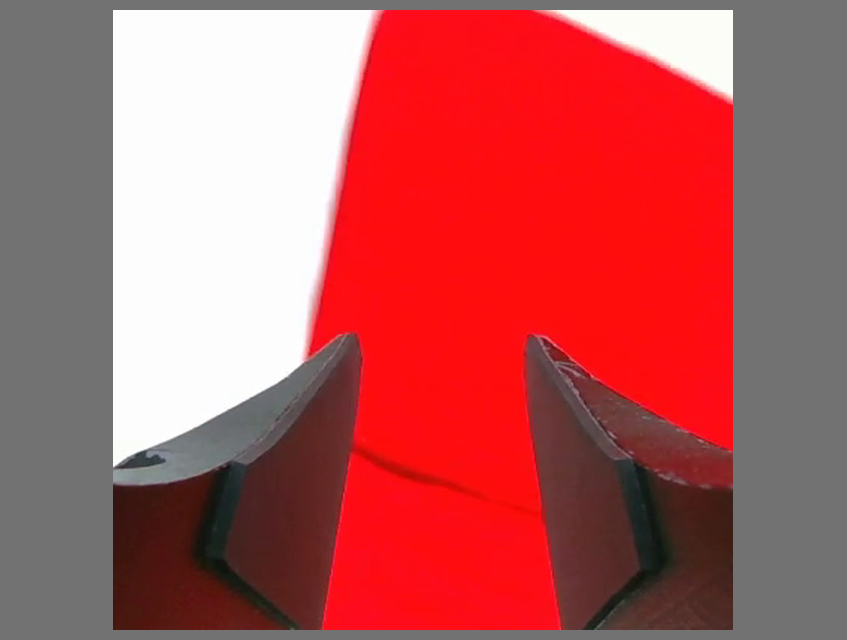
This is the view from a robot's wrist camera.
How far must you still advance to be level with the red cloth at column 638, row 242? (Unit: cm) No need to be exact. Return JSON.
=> {"estimate_cm": 11}
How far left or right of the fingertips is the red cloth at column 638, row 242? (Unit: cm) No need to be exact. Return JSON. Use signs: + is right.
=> {"right_cm": 9}
